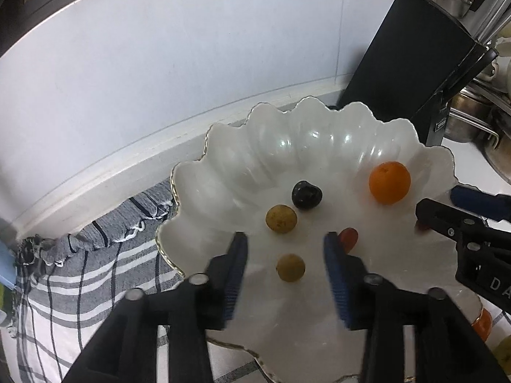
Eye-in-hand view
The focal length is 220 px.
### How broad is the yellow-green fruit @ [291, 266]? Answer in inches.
0.9 in

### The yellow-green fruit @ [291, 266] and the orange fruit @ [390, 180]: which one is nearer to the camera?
the yellow-green fruit

